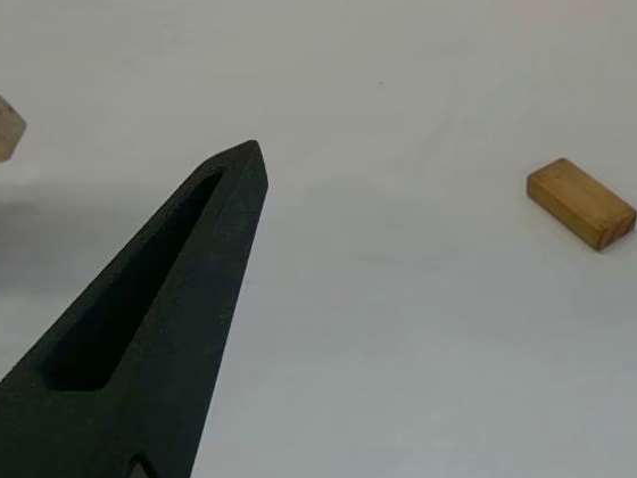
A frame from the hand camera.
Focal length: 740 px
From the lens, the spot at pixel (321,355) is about 0.347 m away.
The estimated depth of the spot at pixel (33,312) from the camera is 0.398 m.
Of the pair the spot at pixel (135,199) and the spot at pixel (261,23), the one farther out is the spot at pixel (261,23).
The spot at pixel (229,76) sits 0.548 m from the camera.
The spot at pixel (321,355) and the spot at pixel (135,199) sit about 0.168 m from each other.
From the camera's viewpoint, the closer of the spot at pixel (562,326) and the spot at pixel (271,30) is the spot at pixel (562,326).
